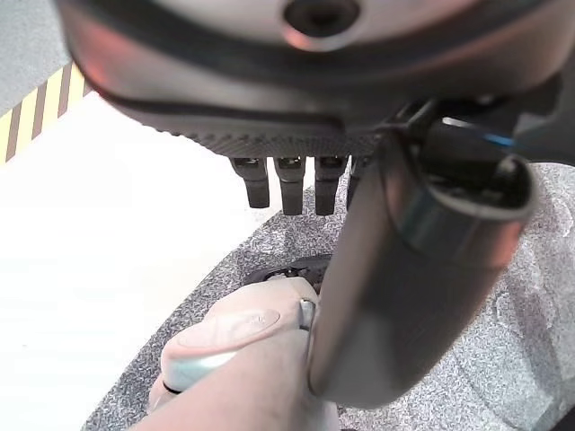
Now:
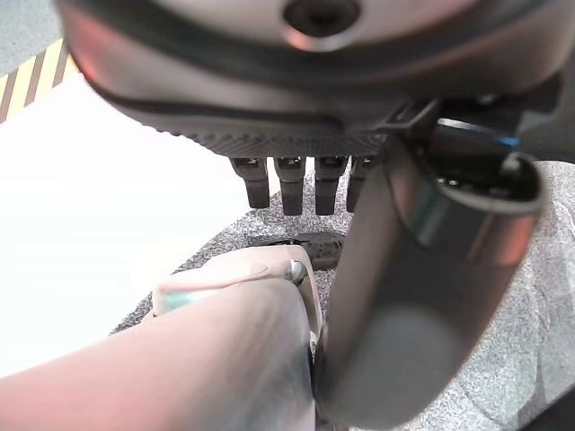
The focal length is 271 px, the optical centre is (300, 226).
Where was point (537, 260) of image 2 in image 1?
[543, 258]
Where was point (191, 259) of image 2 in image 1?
[189, 297]
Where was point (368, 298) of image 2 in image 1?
on the gripper
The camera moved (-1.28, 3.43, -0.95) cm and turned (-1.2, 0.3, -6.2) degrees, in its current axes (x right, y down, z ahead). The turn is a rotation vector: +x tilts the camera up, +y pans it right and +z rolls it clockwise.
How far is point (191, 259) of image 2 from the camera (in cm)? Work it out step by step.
In image 1: (189, 297)
Lens distortion: small
Without the rotation = (189, 297) rotated by (1.2, -0.3, 6.2) degrees = (181, 279)
Shift in y = 279 - 259 = 20 px
Pixels from centre = 279 - 226 = 53 px
Depth = (focal length * move down - pixels from centre * move ahead) / shift = (271 * 3.43 - 53 * (-0.95)) / 20 = (929.53 - (-50.35)) / 20 = 979.88 / 20 = 49.0 cm
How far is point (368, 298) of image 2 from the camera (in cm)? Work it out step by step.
In image 1: it moves with the camera, so can't triangulate
Estimated depth: about 8.0 cm
